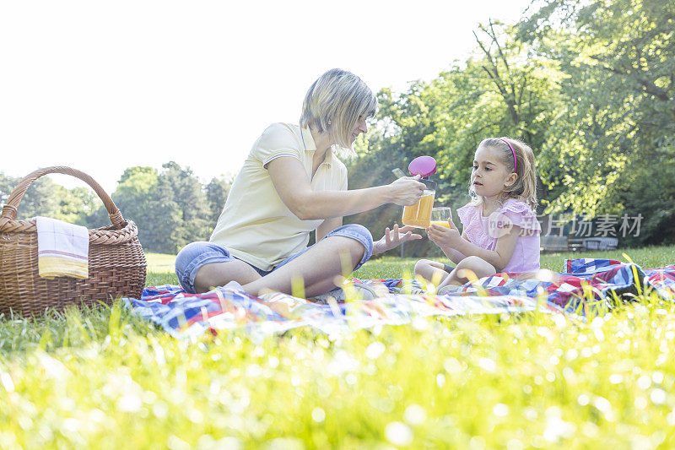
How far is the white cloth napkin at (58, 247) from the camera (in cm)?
225.0
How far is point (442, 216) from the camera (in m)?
3.098
